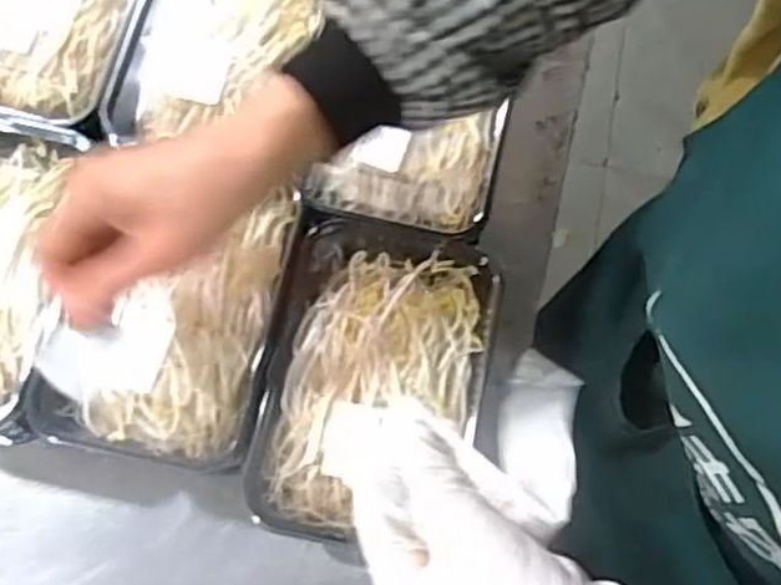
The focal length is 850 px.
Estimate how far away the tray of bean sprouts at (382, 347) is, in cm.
49.2
